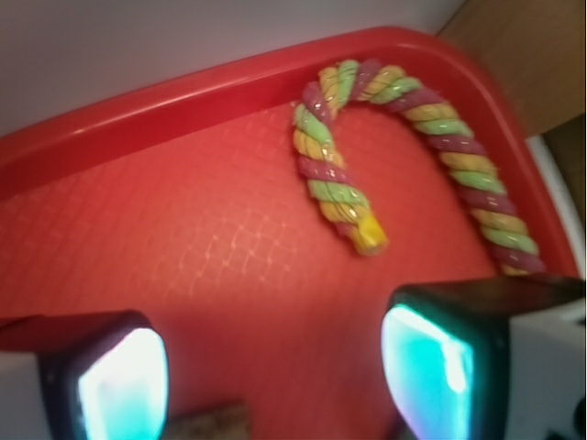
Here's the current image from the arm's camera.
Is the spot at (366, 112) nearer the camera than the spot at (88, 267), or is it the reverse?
spot at (88, 267)
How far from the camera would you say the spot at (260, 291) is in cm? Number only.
12.5
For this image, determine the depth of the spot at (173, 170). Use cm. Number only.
12.8
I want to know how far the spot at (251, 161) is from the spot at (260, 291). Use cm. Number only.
5.6
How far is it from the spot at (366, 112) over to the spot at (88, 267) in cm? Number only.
14.2
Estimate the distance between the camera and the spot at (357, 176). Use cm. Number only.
14.1
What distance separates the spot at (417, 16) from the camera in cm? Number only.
14.4
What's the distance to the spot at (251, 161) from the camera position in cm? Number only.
13.4
